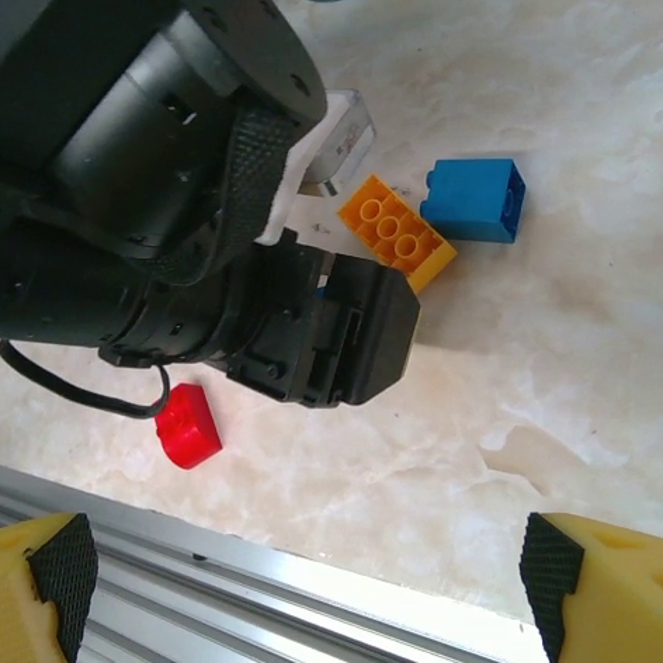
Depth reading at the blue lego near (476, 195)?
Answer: ~26.3 cm
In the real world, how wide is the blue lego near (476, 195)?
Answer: ~4.8 cm
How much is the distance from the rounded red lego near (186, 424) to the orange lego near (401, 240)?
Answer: ~17.6 cm
